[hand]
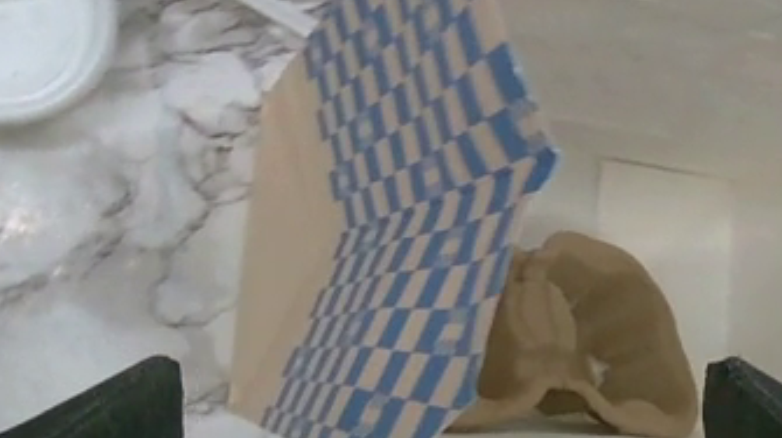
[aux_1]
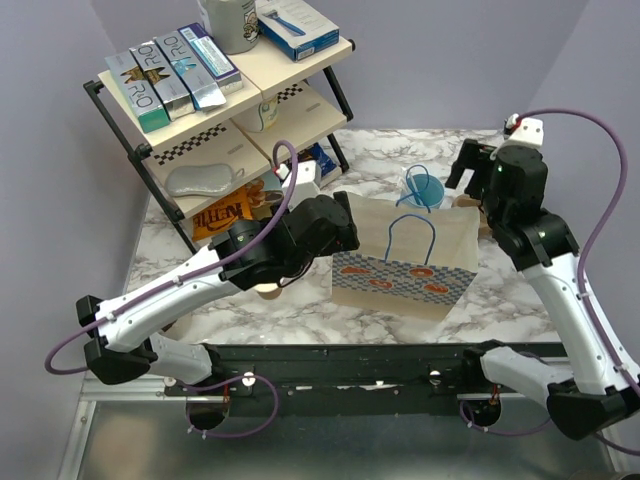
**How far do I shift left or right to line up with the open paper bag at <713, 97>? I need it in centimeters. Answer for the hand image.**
right: 10.2 centimetres

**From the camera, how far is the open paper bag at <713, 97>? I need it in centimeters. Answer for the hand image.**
37.9 centimetres

